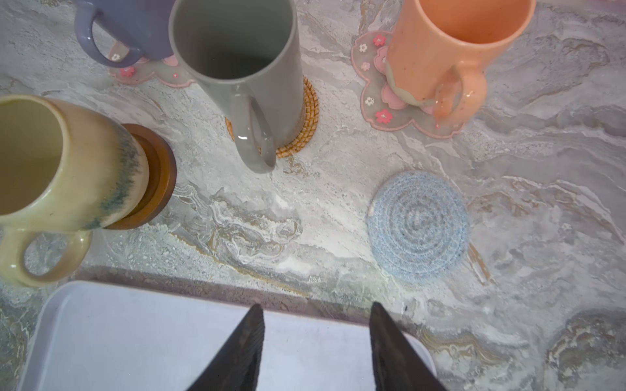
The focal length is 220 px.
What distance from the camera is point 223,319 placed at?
220 mm

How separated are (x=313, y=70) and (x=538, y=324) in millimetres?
343

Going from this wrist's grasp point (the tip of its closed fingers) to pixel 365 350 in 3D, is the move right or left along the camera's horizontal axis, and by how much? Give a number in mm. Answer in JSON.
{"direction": "right", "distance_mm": 50}

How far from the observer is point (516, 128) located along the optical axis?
248mm

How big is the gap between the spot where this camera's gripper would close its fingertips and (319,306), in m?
0.141

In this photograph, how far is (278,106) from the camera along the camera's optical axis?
0.561 feet

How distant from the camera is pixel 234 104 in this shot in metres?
0.140

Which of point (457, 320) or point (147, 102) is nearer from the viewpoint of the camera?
point (457, 320)

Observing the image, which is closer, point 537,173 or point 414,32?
point 414,32

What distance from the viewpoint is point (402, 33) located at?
0.189m

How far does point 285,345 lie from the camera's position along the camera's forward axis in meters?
0.216

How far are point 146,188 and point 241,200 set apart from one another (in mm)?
91

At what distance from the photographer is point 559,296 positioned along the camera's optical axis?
220 millimetres

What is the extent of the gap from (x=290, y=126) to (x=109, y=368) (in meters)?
0.284

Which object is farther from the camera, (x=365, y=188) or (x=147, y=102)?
(x=147, y=102)

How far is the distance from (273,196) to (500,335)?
0.262 metres

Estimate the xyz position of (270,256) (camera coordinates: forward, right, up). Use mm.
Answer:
(232, -45, -64)

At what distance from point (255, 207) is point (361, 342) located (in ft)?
0.542

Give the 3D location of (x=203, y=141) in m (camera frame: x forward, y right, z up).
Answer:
(0.253, -0.126, 0.054)

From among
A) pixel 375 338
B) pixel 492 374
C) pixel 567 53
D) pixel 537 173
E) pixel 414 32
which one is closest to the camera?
pixel 375 338

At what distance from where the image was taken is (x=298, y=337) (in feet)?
0.710

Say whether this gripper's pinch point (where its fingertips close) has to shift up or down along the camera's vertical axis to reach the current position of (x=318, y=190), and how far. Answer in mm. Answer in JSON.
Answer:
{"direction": "up", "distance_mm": 52}

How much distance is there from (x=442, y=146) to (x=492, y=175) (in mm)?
60

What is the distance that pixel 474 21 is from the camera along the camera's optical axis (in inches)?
8.15

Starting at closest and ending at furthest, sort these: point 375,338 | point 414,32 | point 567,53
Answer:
point 375,338
point 414,32
point 567,53

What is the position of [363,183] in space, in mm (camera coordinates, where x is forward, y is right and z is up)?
(242, 56, 8)

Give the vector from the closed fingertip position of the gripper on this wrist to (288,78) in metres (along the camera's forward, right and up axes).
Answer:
(0.057, -0.018, 0.124)
